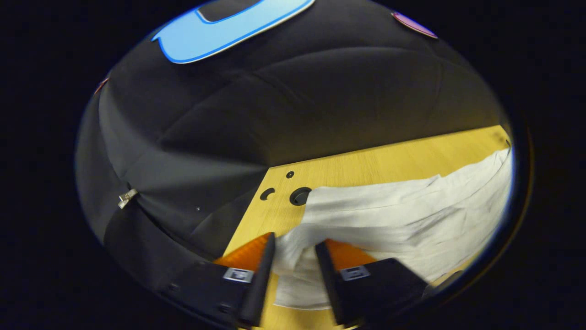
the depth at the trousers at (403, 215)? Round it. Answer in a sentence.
By my estimate, the trousers at (403, 215) are 17 cm from the camera.

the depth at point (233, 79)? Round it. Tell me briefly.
By my estimate, point (233, 79) is 18 cm from the camera.

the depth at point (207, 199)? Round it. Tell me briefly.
By my estimate, point (207, 199) is 45 cm from the camera.

